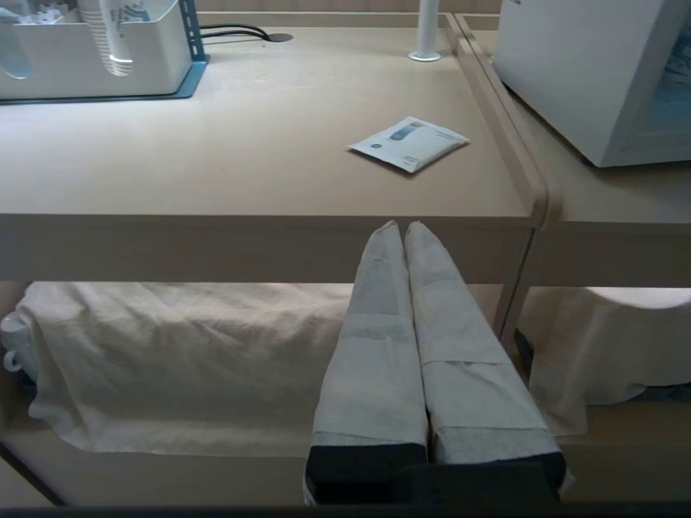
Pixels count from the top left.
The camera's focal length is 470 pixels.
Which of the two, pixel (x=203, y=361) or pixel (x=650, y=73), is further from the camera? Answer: Pixel (x=203, y=361)
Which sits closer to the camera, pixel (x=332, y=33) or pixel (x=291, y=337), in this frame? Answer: Pixel (x=291, y=337)
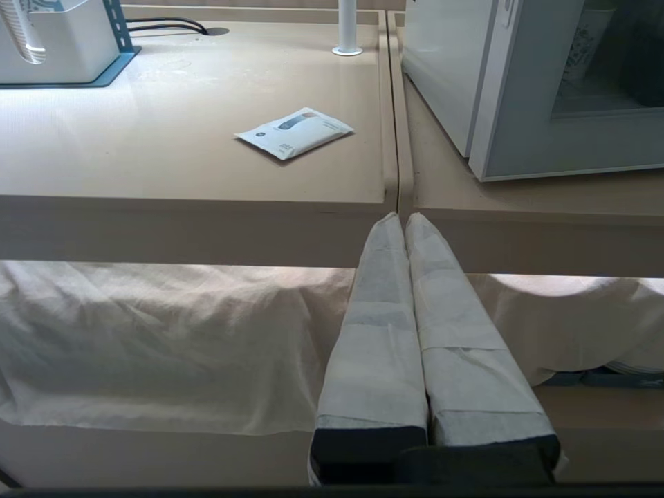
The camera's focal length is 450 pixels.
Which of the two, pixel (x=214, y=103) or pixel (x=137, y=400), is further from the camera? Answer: Pixel (x=137, y=400)
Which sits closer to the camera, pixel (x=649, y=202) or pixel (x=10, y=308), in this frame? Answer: Pixel (x=649, y=202)
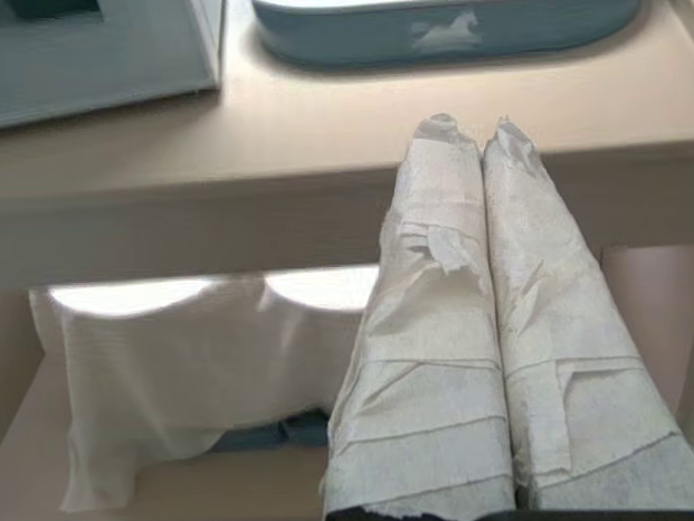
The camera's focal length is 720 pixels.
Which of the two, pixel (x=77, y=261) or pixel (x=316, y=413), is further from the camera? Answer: Pixel (x=316, y=413)
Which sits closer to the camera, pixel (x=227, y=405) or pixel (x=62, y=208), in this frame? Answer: Pixel (x=62, y=208)
